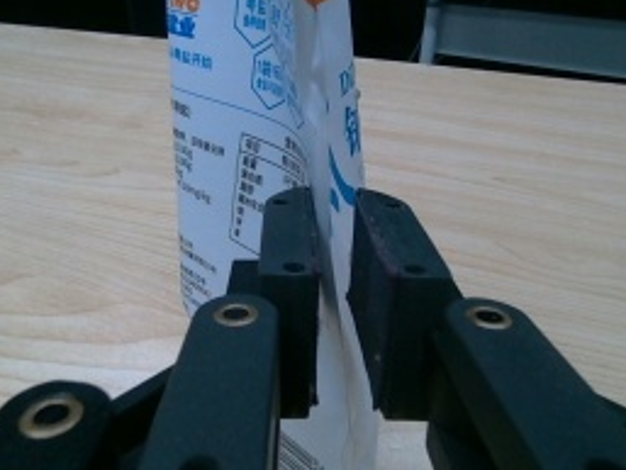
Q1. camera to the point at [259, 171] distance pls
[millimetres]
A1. 116 millimetres

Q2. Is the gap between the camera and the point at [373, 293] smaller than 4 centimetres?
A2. no

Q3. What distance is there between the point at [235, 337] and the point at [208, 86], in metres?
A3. 0.066 metres

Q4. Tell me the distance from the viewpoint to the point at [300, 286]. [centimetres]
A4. 7.6 centimetres

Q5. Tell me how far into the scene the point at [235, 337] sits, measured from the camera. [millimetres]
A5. 65 millimetres

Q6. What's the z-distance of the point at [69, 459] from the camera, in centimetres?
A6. 5.0 centimetres

